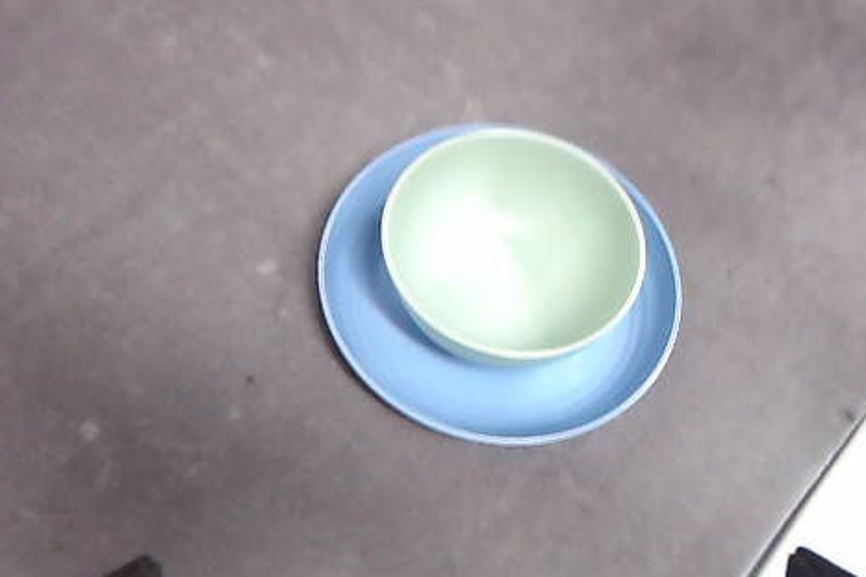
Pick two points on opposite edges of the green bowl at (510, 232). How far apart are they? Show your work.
Actual size ≈ 13.0 cm
Opposite edges: (460, 137), (567, 351)
Apparent size = √((567 − 460)² + (351 − 137)²) = 239 px
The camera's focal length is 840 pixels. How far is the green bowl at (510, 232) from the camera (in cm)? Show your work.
Distance from the camera = focal length × actual size / apparent size = 840 × 13.0 / 239 = 45.7 cm
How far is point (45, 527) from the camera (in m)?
0.400
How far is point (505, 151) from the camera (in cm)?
46.8
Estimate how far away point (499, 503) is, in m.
0.432
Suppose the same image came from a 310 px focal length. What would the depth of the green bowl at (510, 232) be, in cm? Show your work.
Distance from the camera = focal length × actual size / apparent size = 310 × 13.0 / 239 = 16.9 cm
